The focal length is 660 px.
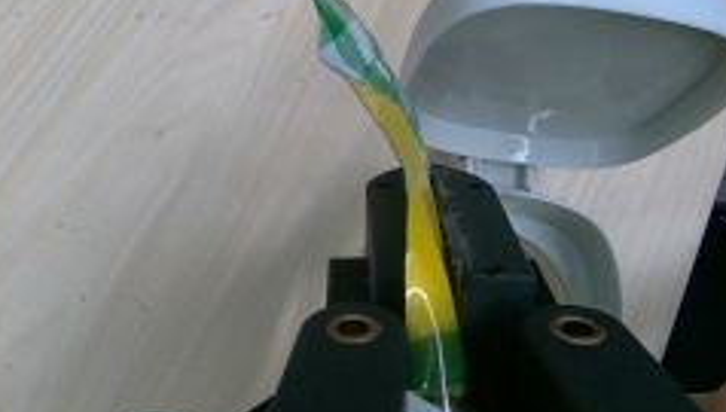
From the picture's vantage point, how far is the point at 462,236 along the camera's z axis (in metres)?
0.09

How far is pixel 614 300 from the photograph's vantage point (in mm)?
193

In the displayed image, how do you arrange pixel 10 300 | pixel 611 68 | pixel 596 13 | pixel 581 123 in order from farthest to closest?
pixel 10 300 → pixel 581 123 → pixel 611 68 → pixel 596 13

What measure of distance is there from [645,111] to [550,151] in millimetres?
30

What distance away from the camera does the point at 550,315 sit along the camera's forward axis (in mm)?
75

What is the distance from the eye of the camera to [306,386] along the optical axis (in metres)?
0.06

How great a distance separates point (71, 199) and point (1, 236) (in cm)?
3.1

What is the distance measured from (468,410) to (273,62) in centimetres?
24.9

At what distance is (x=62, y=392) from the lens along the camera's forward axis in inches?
10.28

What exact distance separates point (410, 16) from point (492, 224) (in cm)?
24.6

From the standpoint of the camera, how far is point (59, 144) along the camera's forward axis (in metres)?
0.28

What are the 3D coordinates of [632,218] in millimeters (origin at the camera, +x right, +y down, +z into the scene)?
(128, 6, 313)

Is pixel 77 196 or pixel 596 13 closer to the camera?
pixel 596 13

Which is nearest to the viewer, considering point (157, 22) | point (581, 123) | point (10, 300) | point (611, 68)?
point (611, 68)

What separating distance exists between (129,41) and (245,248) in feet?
0.36

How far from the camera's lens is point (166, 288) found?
27.6cm

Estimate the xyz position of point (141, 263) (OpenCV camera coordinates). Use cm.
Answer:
(-9.2, 2.4, 27.7)

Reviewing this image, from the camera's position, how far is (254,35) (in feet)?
1.01

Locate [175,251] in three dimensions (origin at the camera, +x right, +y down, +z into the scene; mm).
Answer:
(-79, 19, 280)

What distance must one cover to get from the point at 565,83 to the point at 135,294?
7.56 inches

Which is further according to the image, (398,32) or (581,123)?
(398,32)

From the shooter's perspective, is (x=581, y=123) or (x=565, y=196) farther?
(x=565, y=196)

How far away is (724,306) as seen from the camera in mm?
394
